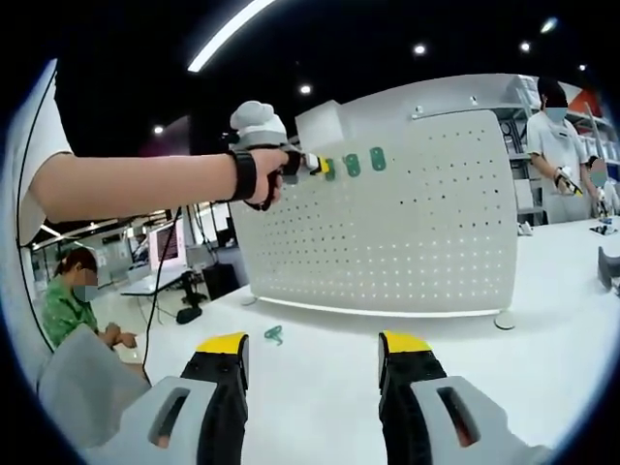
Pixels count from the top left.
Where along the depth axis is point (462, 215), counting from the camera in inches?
11 inches.

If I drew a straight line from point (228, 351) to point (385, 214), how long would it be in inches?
13 inches.

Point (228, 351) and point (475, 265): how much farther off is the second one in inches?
8 inches.

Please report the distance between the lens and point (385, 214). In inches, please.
14 inches.

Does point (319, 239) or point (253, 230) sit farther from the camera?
Point (253, 230).

